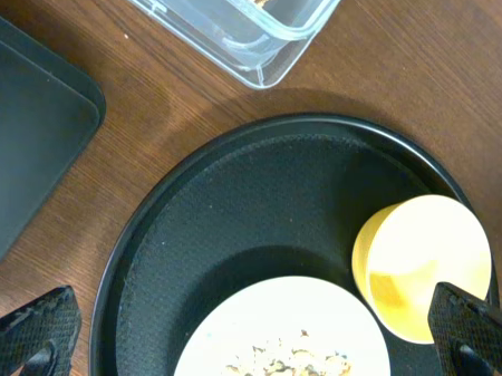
Which side of the shallow black tray located at (2, 108) are the jaws on in the picture, left or right?
right

If the robot picked up the shallow black tray located at (2, 108), which horizontal direction would it need to carry it to reach the round tray located at (254, 213)?
right

Would the fingertips move past the shallow black tray located at (2, 108) with the gripper advancing 10 cm?
no

Please state whether the shallow black tray located at (2, 108) is down or up from the round tray located at (254, 213) in the image frame.
up

